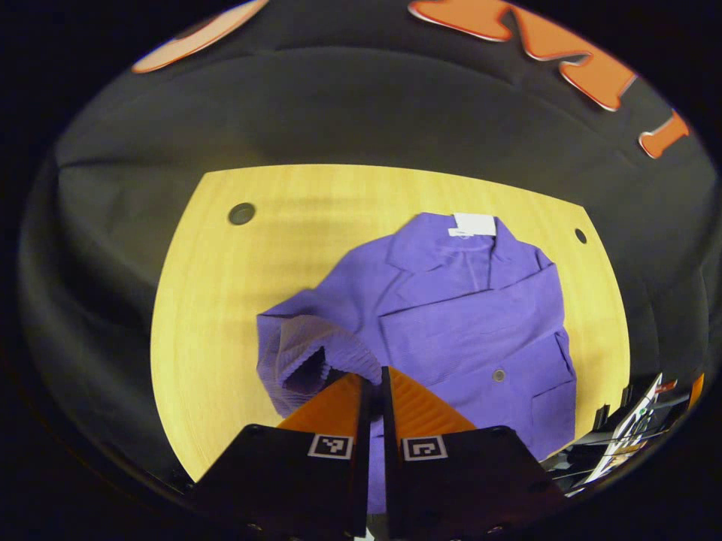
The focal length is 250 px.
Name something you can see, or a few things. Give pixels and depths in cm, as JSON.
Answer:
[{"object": "garment", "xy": [452, 315], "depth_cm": 33.5}, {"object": "tabletop", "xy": [228, 300], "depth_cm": 34.7}]

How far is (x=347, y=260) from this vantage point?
38.9 centimetres

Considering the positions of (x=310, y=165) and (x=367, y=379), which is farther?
(x=310, y=165)

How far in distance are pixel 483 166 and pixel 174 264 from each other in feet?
2.19

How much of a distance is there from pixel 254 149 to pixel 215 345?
1.324ft

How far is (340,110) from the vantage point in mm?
299

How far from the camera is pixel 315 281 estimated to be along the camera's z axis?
1.229ft

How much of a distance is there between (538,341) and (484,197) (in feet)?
1.20

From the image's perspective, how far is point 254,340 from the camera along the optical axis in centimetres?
32.0

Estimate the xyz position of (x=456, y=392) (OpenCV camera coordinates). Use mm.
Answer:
(135, 200, 285)

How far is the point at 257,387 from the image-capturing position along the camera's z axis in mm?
286

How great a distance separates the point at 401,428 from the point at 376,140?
45.1cm

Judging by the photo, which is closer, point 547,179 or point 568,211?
point 547,179

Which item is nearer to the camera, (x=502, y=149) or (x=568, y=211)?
(x=502, y=149)

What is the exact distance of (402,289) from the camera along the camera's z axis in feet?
1.18

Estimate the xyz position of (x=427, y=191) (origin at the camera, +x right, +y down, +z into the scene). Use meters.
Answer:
(0.138, -0.191, 0.470)

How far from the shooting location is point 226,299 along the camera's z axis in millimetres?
348

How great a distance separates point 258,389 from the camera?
28.5cm
